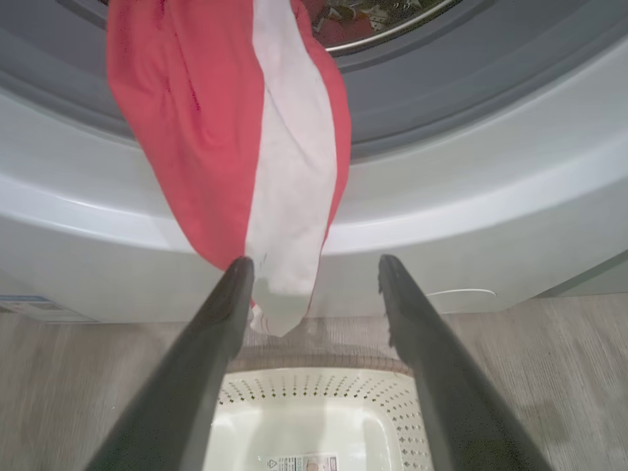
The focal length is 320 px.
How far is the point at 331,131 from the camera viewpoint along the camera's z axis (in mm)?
148

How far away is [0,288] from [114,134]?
0.273m

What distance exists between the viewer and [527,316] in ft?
1.577

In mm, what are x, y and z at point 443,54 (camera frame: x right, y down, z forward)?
(68, -96, 164)

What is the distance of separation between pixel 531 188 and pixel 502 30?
0.099 m

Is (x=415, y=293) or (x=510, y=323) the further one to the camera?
(x=510, y=323)

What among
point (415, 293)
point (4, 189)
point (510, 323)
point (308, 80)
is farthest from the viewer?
point (510, 323)

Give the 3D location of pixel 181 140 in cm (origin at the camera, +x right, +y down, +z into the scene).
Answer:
(-6.1, -4.4, 14.9)

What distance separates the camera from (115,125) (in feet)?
0.520

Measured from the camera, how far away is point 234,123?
14.4cm

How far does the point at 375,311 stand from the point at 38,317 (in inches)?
17.58

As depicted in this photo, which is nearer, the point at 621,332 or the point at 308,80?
the point at 308,80

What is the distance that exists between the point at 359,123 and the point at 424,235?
10.6 cm

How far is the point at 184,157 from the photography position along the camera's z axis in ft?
0.507

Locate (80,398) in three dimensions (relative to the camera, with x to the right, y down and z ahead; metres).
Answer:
(-0.291, 0.204, 0.405)

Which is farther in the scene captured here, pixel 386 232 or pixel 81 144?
pixel 386 232

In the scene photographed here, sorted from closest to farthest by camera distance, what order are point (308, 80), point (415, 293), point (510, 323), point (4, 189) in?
point (415, 293) → point (308, 80) → point (4, 189) → point (510, 323)

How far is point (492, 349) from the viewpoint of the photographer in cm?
45.4

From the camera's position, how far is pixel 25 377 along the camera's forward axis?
414 millimetres

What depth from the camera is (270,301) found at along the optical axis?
188mm

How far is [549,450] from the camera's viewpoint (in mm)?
396

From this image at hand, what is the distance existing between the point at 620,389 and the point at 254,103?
0.620 m

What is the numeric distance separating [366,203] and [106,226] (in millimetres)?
175
